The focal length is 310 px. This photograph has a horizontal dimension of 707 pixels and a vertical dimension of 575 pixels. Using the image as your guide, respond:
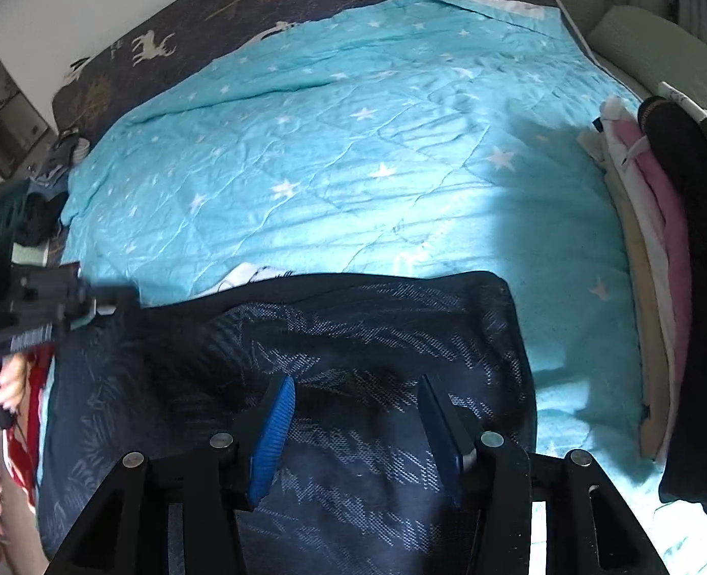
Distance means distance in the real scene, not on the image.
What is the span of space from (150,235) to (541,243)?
0.413 meters

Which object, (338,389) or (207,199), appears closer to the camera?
(338,389)

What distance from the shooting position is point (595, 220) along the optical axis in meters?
0.195

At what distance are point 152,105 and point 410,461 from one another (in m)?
1.079

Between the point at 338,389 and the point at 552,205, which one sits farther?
the point at 552,205

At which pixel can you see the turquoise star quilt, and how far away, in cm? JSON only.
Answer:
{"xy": [355, 172], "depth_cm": 26.9}

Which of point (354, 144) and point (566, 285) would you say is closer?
point (566, 285)

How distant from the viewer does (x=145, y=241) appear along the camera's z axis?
0.331 metres

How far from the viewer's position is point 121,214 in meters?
0.423

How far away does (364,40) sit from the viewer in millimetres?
521

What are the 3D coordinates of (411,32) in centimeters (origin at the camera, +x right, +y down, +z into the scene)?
(12.6, -55.8, 50.9)

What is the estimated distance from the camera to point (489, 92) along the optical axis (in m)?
0.315

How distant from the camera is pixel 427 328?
166mm

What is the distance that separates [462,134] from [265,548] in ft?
1.155

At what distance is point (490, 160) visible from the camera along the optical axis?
238 mm

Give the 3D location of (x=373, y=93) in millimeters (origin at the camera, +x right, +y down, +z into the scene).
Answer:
(25, -251, 349)

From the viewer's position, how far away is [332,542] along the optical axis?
0.112m

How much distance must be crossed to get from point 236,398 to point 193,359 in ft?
0.161
